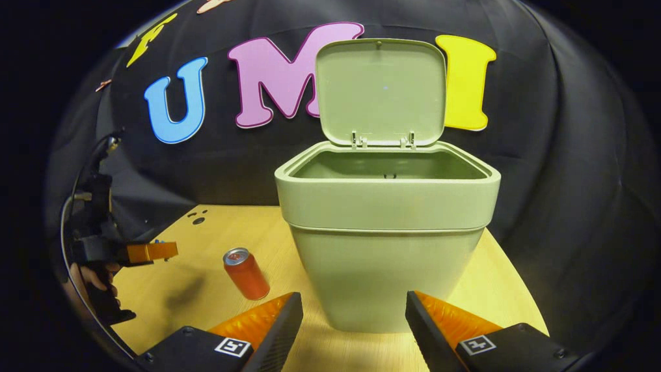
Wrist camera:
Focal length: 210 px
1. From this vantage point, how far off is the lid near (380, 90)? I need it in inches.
About 10.8 inches from the camera.
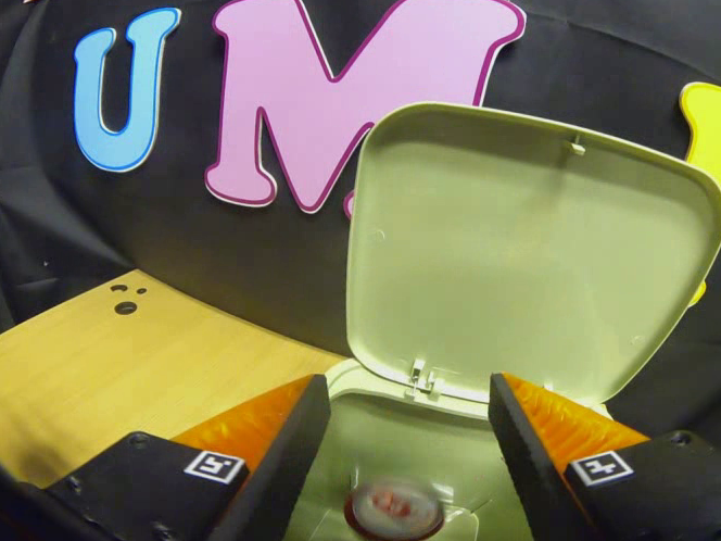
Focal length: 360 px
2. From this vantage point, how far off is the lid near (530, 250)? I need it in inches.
About 5.7 inches from the camera.
